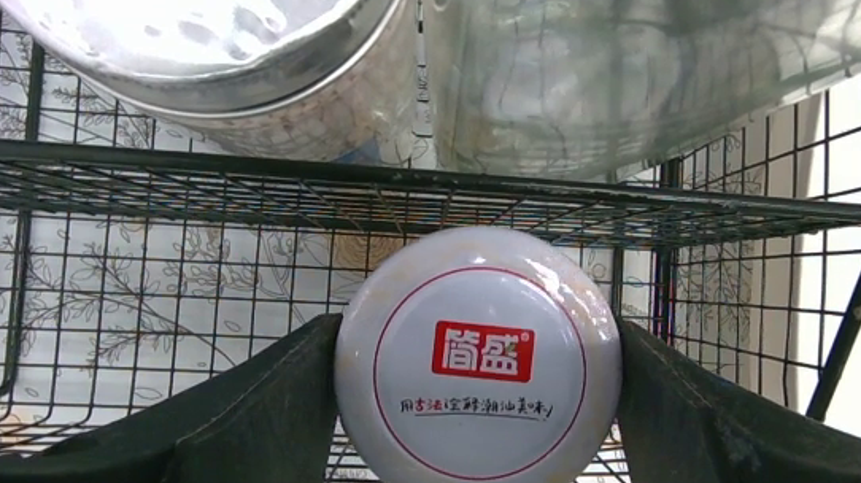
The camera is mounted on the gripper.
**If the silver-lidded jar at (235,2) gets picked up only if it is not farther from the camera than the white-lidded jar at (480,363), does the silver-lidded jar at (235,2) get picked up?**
Yes

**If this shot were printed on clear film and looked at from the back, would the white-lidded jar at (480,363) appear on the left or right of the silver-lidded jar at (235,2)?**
Left

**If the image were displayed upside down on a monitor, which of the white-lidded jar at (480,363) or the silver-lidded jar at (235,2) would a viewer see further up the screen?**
The white-lidded jar

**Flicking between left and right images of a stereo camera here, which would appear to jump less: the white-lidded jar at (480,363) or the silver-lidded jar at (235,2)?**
The white-lidded jar

